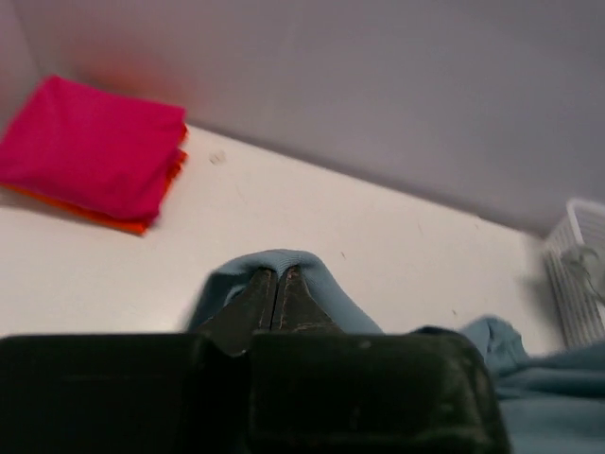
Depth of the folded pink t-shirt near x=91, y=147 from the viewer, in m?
0.477 m
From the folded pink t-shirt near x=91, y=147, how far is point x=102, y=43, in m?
0.179 m
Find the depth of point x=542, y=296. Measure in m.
0.675 m
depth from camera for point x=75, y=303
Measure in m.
0.454 m
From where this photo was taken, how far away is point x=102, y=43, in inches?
21.2 in
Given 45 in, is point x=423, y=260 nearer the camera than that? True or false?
true
